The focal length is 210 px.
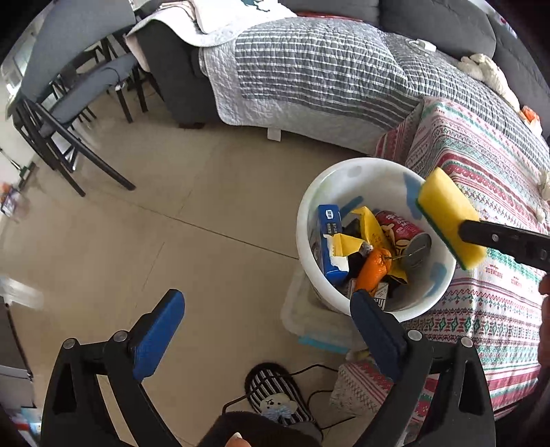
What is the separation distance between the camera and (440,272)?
169 mm

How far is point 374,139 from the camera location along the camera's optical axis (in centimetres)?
47.5

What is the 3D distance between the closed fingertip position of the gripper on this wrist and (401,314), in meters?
0.128

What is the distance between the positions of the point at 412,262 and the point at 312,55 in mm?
463

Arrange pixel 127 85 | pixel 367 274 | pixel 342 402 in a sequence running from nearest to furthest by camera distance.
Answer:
1. pixel 367 274
2. pixel 342 402
3. pixel 127 85

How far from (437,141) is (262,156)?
50.8cm

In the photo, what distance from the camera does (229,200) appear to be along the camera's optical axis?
583mm

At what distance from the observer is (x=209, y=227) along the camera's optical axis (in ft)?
1.812

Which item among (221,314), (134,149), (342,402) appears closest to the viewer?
(342,402)

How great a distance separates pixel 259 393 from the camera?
0.342 meters

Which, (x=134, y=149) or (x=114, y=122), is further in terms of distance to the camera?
(x=114, y=122)

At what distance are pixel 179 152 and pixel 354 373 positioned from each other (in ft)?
2.718

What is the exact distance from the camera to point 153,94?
100.5 centimetres

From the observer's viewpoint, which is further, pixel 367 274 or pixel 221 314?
pixel 221 314

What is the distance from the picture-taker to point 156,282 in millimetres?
495

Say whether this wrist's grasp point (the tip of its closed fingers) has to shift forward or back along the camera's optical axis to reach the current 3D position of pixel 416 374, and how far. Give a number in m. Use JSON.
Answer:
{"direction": "back", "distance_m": 0.088}

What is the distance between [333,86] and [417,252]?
416 millimetres

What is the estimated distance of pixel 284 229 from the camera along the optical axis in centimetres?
53.0

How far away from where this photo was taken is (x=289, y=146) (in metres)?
0.652

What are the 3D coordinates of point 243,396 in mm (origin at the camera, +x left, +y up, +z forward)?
(58, -369, 363)

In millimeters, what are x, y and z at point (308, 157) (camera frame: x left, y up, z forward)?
(-122, 231, 624)

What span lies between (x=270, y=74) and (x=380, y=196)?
409 mm

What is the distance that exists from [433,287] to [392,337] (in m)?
0.160

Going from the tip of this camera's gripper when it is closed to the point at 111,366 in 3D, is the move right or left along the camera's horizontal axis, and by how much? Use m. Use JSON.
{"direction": "left", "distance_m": 0.053}

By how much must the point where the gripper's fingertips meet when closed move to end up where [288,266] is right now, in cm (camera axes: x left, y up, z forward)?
(-4.6, -4.7, 35.8)

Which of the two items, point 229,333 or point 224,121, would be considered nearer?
point 229,333

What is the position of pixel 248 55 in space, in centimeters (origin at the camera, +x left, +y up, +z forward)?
(5.2, 43.7, 38.7)
